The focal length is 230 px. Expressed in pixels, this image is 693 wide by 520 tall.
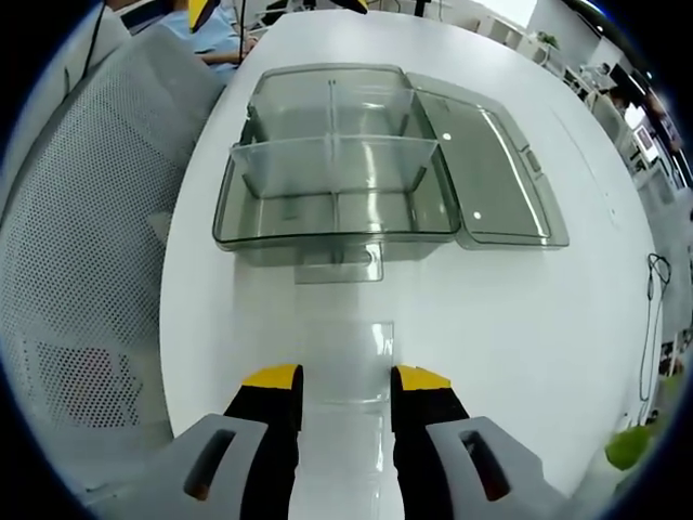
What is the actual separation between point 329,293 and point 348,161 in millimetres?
76

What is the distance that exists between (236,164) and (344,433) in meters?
0.166

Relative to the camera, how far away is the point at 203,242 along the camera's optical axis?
13.9 cm

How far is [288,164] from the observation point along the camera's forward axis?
118mm

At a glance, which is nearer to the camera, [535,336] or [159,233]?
[535,336]

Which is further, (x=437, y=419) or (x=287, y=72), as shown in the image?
(x=287, y=72)

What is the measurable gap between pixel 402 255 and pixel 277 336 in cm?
8.6

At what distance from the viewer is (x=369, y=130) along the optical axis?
16.7cm

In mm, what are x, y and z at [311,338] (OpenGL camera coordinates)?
(-20, -42, -125)

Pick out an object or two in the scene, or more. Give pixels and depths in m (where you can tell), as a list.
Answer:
- box (337,180): 0.139 m
- mesh chair (97,217)
- clear divider (349,358)

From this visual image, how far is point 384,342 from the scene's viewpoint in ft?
0.409

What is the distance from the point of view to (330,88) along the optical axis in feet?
0.507

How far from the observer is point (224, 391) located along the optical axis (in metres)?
0.113

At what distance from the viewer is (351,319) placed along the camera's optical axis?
12.8 centimetres

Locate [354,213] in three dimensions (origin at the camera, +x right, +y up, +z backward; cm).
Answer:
(0.5, 3.3, -14.4)

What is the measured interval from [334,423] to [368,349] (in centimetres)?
5.0

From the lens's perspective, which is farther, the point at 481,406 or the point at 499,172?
the point at 499,172

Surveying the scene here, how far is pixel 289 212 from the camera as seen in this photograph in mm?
143
